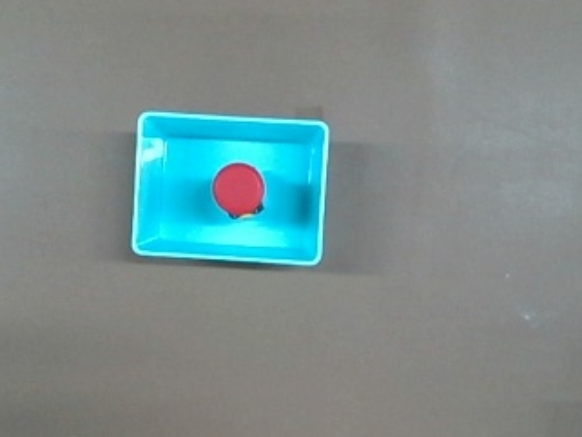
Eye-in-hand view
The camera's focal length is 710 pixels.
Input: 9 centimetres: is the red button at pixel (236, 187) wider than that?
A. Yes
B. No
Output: B
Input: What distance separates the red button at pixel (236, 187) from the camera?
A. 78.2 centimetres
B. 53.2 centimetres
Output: B
